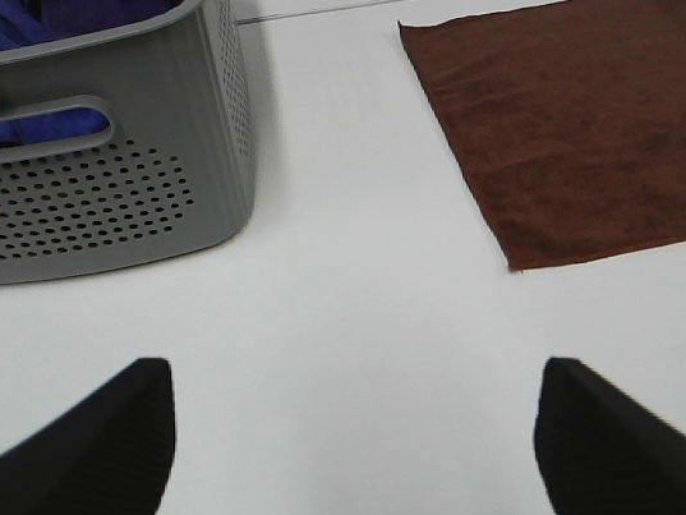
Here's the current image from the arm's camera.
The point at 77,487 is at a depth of 8.3 centimetres.
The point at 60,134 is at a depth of 36.2 centimetres.
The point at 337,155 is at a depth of 54.9 centimetres.
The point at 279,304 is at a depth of 45.0 centimetres.
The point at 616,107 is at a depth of 56.1 centimetres.
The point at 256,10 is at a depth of 71.4 centimetres.
